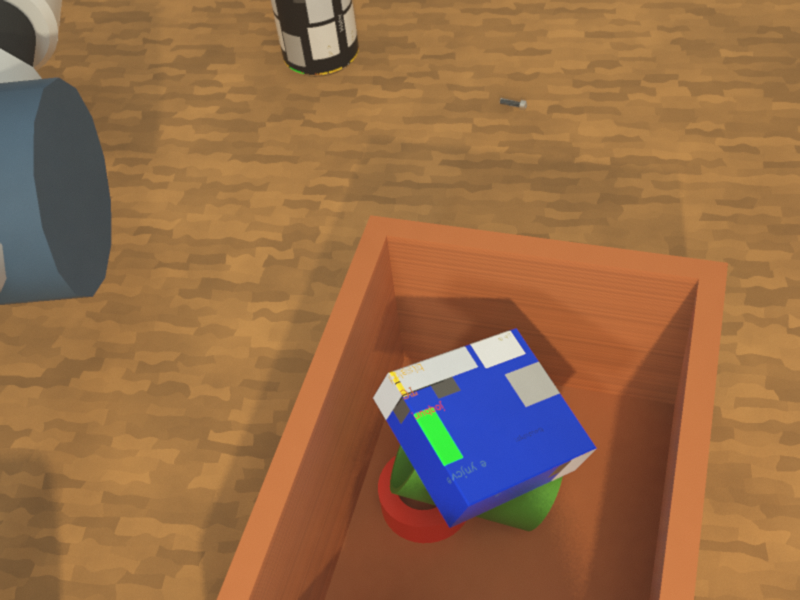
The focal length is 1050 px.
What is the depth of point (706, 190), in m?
0.77
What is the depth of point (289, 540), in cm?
50.6
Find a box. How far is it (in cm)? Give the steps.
Location: (482, 425)
Opposite edges: (411, 462), (550, 381)
Apparent size = √((550 − 411)² + (462 − 381)²) = 161 px
Real size ≈ 8.6 cm
Distance = focal length × real size / apparent size = 1050 × 8.6 / 161 = 56.1 cm
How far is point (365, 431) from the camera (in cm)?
61.6
